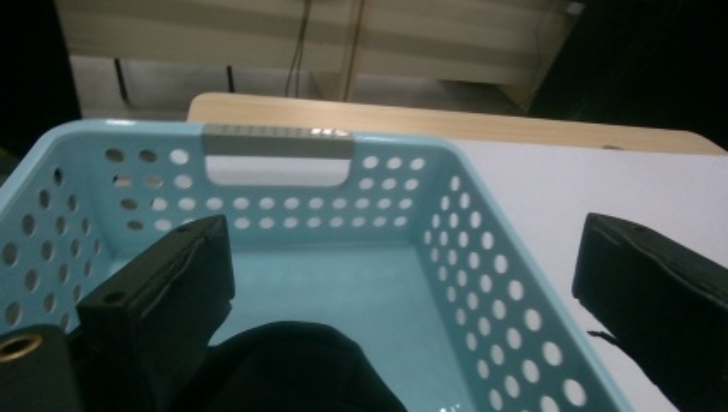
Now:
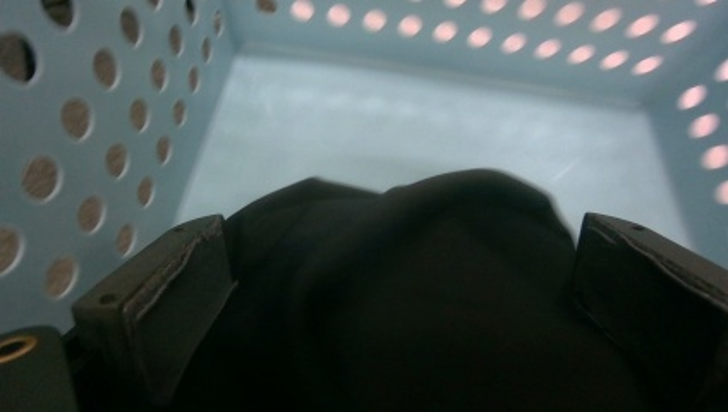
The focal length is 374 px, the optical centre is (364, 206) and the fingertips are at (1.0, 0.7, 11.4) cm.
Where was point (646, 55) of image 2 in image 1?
[396, 216]
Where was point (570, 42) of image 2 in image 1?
[348, 216]
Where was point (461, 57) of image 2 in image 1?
[282, 235]
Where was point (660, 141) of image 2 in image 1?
[422, 264]
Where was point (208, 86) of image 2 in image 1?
[96, 274]
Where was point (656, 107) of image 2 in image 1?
[416, 242]
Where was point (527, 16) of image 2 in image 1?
[315, 207]
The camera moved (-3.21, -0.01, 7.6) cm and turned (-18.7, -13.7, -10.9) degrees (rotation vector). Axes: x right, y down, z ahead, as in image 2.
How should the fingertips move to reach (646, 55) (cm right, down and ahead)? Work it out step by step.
Same point in image 1: (396, 216)
Lens distortion: small
With the camera's turn undone = (396, 216) rotated by (18.7, 13.7, 10.9) degrees = (503, 104)
Shift in x = 503 - 646 = -143 px
Pixels from centre = 503 - 364 = 139 px
Depth = (focal length * move right - pixels from centre * move ahead) / shift = (374 * (-3.21) - 139 * 7.6) / (-143) = (-1200.54 - 1056.4) / (-143) = -2256.94 / (-143) = 15.8 cm
Right of the camera: about 12.1 cm
Down from the camera: about -6.4 cm
Offset = (right, down, depth) - fingertips = (12.1, -6.4, 15.8) - (1.0, 0.7, 11.4) = (11.1, -7.1, 4.4) cm
Would the fingertips close on that exact spot? no
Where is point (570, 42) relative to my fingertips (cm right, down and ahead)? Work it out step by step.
Same point in image 1: (348, 216)
Lens distortion: small
With the camera's turn undone = (348, 216) rotated by (18.7, 13.7, 10.9) degrees = (451, 95)
Shift in x = 451 - 570 = -119 px
Pixels from centre = 451 - 364 = 87 px
Depth = (focal length * move right - pixels from centre * move ahead) / shift = (374 * (-3.21) - 87 * 7.6) / (-119) = (-1200.54 - 661.2) / (-119) = -1861.74 / (-119) = 15.6 cm
Right of the camera = (x - centre x) * depth / focal length = (570 - 364) * 15.6 / 374 = 8.6 cm
Down from the camera = (y - centre y) * depth / focal length = (42 - 206) * 15.6 / 374 = -6.8 cm
Offset = (right, down, depth) - fingertips = (8.6, -6.8, 15.6) - (1.0, 0.7, 11.4) = (7.6, -7.5, 4.2) cm
Would the fingertips close on that exact spot? no
